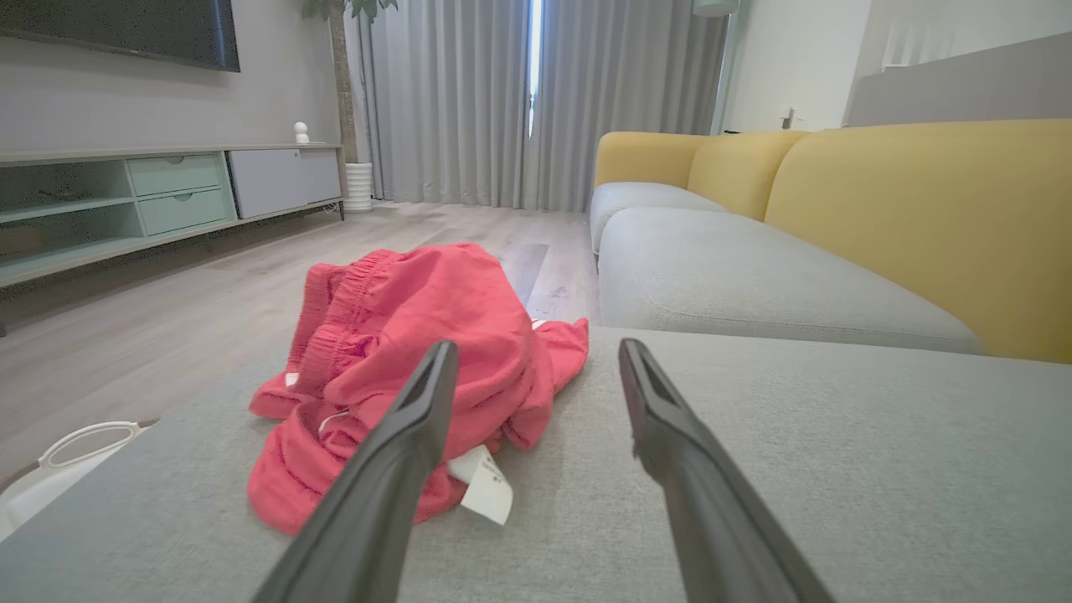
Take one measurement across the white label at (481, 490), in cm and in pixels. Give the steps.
True size: about 2.4 cm
Edges: (462, 500), (504, 478)
Size in pixels = sqrt((504 - 462)^2 + (500 - 478)^2) = 47 px
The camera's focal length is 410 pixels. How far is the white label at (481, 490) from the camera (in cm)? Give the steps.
Distance from the camera = focal length * true size / size in pixels = 410 * 2.4 / 47 = 20.9 cm
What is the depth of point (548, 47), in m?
3.29
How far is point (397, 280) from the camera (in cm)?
24.2
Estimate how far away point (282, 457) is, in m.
0.24
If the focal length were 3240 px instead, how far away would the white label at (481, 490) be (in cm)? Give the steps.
Distance from the camera = focal length * true size / size in pixels = 3240 * 2.4 / 47 = 165.4 cm
